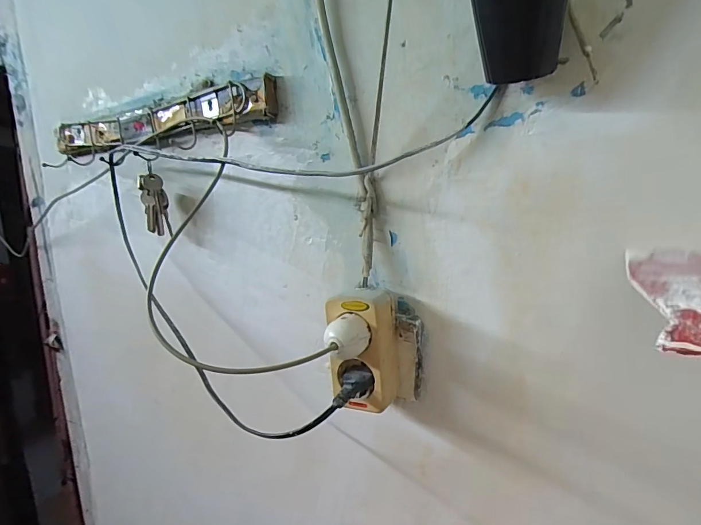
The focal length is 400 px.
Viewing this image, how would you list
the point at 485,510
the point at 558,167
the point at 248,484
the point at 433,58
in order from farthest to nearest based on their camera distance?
the point at 248,484, the point at 485,510, the point at 433,58, the point at 558,167

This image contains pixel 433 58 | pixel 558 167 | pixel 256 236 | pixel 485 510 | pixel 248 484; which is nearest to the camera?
pixel 558 167

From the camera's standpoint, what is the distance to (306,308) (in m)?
0.462

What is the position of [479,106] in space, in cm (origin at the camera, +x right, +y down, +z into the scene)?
(10.7, -12.9, 33.3)

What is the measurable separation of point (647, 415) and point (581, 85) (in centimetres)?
25.9

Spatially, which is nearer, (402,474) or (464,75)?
(464,75)

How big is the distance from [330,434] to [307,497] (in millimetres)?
114

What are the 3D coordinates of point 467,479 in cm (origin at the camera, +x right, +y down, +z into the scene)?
(11.6, 21.4, 39.7)

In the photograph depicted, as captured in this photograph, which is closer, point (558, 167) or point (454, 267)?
point (558, 167)

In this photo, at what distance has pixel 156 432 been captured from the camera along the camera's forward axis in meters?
0.653

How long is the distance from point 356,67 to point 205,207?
0.257m

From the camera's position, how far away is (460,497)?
0.404 m

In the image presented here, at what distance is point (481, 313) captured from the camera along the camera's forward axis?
0.361m

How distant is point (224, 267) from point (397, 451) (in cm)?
30.7

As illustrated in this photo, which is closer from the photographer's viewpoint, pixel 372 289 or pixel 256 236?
pixel 372 289

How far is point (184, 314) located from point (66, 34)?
0.458 m

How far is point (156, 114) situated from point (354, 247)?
326mm

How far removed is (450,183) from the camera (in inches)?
14.16

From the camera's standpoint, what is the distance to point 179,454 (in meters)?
0.628

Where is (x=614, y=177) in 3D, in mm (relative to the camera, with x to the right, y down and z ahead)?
(198, -64, 301)

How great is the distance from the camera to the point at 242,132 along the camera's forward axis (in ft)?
1.528

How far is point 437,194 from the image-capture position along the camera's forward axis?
1.203 feet

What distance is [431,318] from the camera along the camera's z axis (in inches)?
15.37
